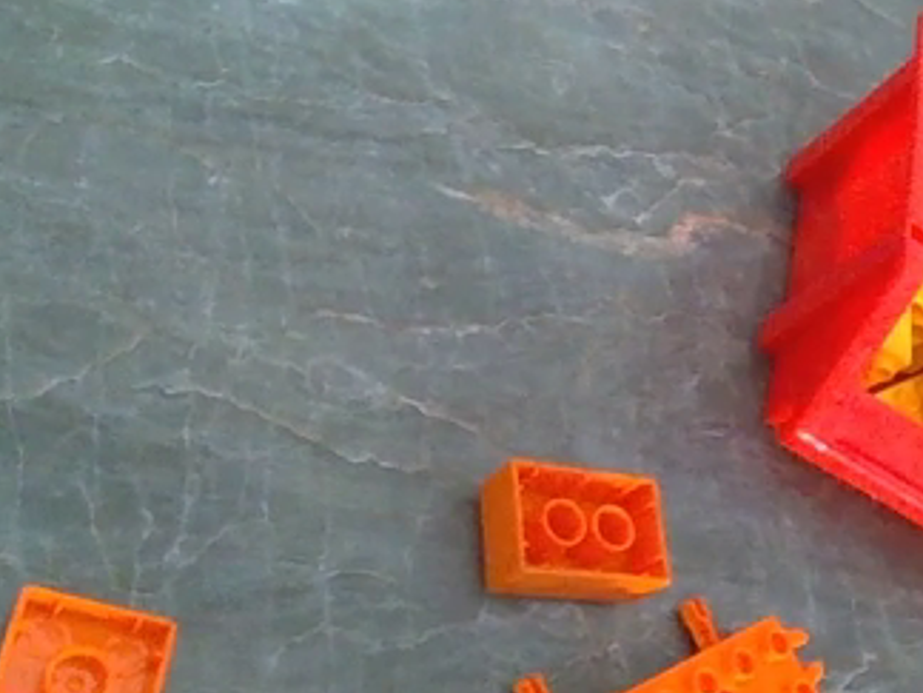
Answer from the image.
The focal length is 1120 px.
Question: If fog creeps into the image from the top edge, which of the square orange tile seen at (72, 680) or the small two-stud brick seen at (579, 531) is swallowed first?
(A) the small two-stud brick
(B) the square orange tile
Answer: A

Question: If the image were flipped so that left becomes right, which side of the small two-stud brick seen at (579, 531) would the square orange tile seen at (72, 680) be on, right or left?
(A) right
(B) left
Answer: A

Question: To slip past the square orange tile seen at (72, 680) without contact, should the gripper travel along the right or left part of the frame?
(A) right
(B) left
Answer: A

